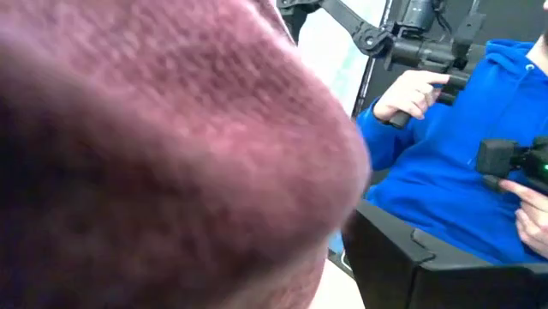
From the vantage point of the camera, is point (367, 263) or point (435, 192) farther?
point (435, 192)

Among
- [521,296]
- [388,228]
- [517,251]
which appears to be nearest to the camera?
[521,296]

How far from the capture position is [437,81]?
0.443m

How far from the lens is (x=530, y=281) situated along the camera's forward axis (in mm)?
36

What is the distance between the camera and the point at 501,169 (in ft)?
1.394

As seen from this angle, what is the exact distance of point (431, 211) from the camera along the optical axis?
532 mm

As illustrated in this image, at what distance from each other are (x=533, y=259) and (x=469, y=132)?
0.785 ft

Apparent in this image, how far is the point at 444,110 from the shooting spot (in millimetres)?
534

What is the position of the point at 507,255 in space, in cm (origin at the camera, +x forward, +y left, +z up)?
(47.8, -40.4, -17.1)

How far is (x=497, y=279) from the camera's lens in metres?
0.040

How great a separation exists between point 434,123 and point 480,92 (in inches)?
3.59

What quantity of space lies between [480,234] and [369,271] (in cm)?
54.5

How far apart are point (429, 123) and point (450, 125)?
0.126ft

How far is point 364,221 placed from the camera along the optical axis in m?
0.082

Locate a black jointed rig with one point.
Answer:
(402,39)

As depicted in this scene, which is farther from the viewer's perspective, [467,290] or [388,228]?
[388,228]

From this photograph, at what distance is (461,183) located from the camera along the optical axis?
1.693 feet

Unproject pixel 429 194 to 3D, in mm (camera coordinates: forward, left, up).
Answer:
(540, -301, -73)
